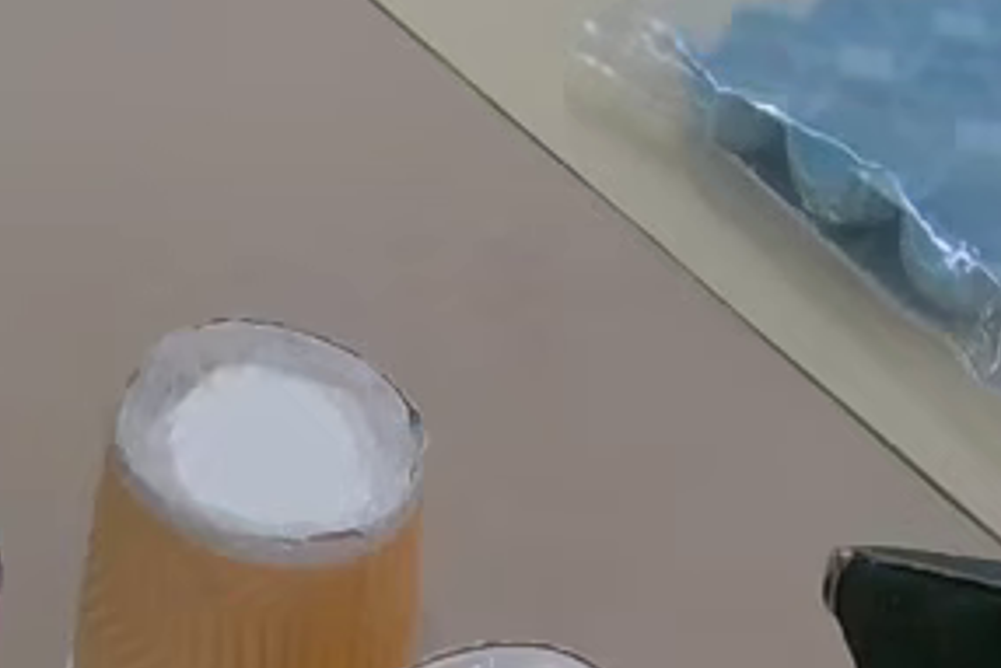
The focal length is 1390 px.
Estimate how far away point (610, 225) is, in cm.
44.4
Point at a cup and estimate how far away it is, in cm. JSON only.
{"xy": [250, 571], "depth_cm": 22.1}
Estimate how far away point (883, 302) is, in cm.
43.1
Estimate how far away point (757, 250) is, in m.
0.445
